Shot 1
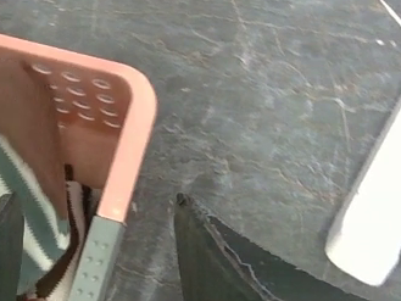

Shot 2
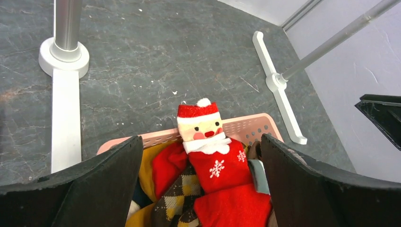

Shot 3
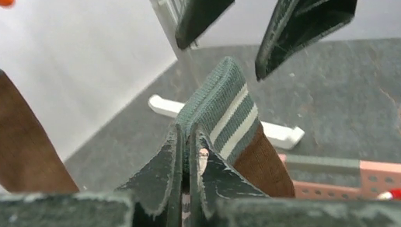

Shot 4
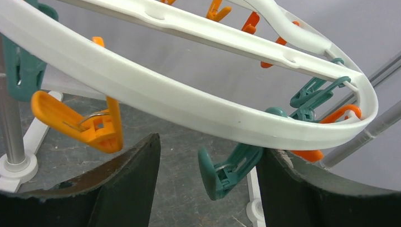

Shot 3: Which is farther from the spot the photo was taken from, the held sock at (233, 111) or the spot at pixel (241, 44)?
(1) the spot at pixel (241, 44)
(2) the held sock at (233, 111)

(1) the spot at pixel (241, 44)

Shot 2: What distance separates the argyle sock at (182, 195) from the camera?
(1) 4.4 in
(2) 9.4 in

(2) 9.4 in

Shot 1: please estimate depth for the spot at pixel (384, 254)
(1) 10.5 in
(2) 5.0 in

(1) 10.5 in

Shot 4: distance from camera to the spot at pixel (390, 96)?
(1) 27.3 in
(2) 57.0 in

(1) 27.3 in

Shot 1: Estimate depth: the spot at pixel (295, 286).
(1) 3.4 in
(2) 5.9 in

(1) 3.4 in

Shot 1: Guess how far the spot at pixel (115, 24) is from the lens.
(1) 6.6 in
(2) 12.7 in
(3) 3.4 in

(2) 12.7 in

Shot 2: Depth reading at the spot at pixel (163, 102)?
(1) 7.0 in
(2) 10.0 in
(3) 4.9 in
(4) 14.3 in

(4) 14.3 in

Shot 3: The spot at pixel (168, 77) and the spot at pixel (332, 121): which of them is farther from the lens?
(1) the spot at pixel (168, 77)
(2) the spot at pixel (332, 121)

(1) the spot at pixel (168, 77)

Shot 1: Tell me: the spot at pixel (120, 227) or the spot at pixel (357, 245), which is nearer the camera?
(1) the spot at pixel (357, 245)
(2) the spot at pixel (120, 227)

(2) the spot at pixel (120, 227)

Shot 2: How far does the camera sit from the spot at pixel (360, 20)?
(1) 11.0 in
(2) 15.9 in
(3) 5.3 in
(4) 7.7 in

(2) 15.9 in

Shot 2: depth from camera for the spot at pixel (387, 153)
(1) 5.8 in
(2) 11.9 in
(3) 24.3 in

(3) 24.3 in

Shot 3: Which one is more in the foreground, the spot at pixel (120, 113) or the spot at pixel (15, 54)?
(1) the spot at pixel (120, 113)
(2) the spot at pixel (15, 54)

(2) the spot at pixel (15, 54)

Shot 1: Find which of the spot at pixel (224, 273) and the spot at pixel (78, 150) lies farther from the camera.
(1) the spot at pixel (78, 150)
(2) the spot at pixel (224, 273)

(1) the spot at pixel (78, 150)

